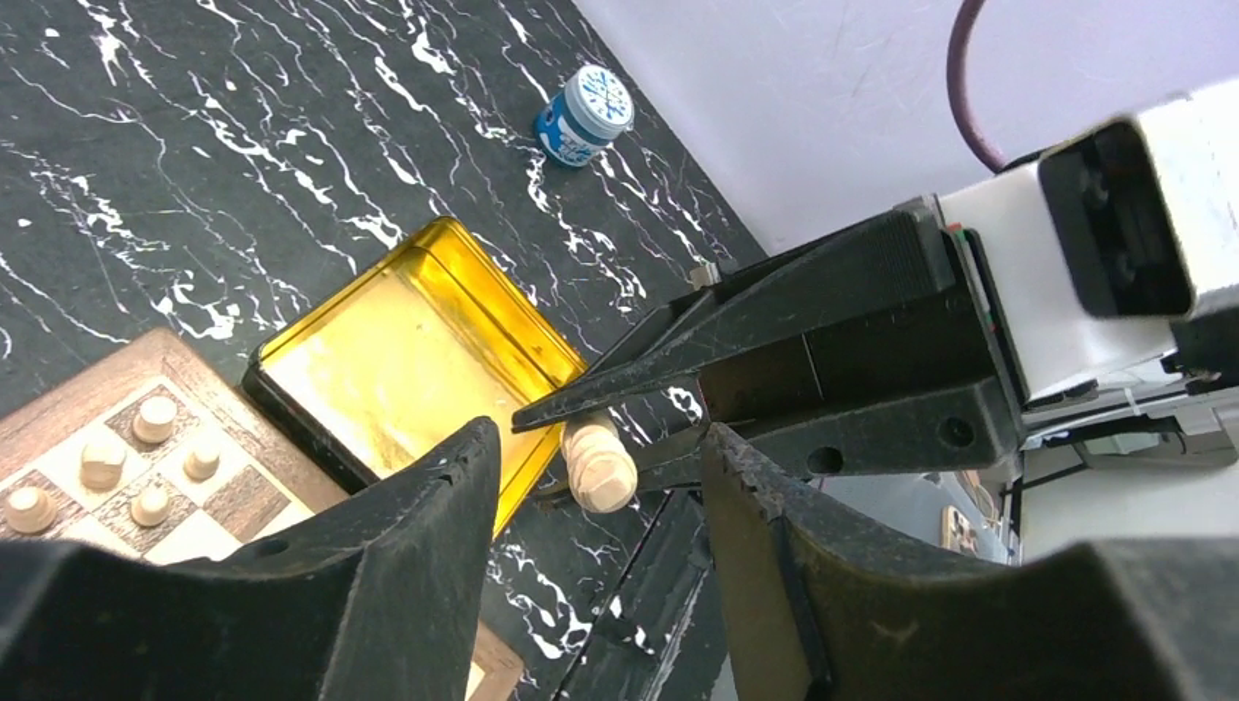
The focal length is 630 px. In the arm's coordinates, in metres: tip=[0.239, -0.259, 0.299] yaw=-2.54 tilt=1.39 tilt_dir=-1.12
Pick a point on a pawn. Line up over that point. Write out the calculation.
Pawn: at (32, 511)
Where the gripper would land: (285, 563)
Gap right in the image ≈ -0.111 m
Gap up in the image ≈ 0.007 m
Image right, in the arm's axes = (cos(yaw), sin(yaw)) = (cos(-2.54), sin(-2.54)) = (-0.824, -0.566)
Image up, in the arm's axes = (-sin(yaw), cos(yaw)) = (0.566, -0.824)
Move = gap right × image right + gap up × image up = -0.111 × (-0.824, -0.566) + 0.007 × (0.566, -0.824) = (0.095, 0.057) m
New position = tip + move = (0.239, -0.259) + (0.095, 0.057) = (0.334, -0.202) m
Distance to move = √(0.095² + 0.057²) = 0.111 m
Lined up before the move (within 0.02 m)? 0.111 ≥ 0.02, so no
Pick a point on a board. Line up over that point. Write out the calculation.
Board: at (269, 488)
Where the gripper would land: (285, 563)
Gap right in the image ≈ -0.021 m
Gap up in the image ≈ 0.033 m
Image right, in the arm's axes = (cos(yaw), sin(yaw)) = (cos(-2.54), sin(-2.54)) = (-0.824, -0.566)
Image up, in the arm's axes = (-sin(yaw), cos(yaw)) = (0.566, -0.824)
Move = gap right × image right + gap up × image up = -0.021 × (-0.824, -0.566) + 0.033 × (0.566, -0.824) = (0.036, -0.015) m
New position = tip + move = (0.239, -0.259) + (0.036, -0.015) = (0.275, -0.274) m
Distance to move = √(0.036² + (-0.015)²) = 0.039 m
Lined up before the move (within 0.02 m)? 0.039 ≥ 0.02, so no
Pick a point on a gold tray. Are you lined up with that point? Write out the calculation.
Gold tray: at (427, 351)
Where the gripper would land: (285, 563)
Gap right in the image ≈ 0.060 m
Gap up in the image ≈ 0.148 m
Image right, in the arm's axes = (cos(yaw), sin(yaw)) = (cos(-2.54), sin(-2.54)) = (-0.824, -0.566)
Image up, in the arm's axes = (-sin(yaw), cos(yaw)) = (0.566, -0.824)
Move = gap right × image right + gap up × image up = 0.060 × (-0.824, -0.566) + 0.148 × (0.566, -0.824) = (0.034, -0.156) m
New position = tip + move = (0.239, -0.259) + (0.034, -0.156) = (0.273, -0.415) m
Distance to move = √(0.034² + (-0.156)²) = 0.160 m
Lined up (within 0.02 m)? 0.160 ≥ 0.02, so no
